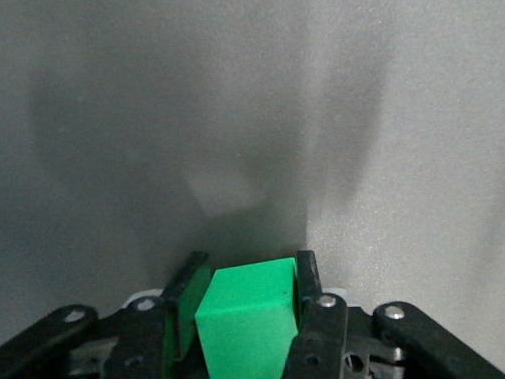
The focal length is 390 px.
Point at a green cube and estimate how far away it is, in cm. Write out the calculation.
Position in the image: (245, 316)
Edge pixels: (196, 321), (295, 318)
Size in pixels = sqrt((295 - 196)^2 + (321 - 318)^2) = 99 px
Real size ≈ 3.3 cm
Depth = focal length * real size / size in pixels = 390 * 3.3 / 99 = 13.0 cm
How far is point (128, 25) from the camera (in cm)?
14.9
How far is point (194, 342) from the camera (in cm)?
15.0
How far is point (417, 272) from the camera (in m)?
0.17
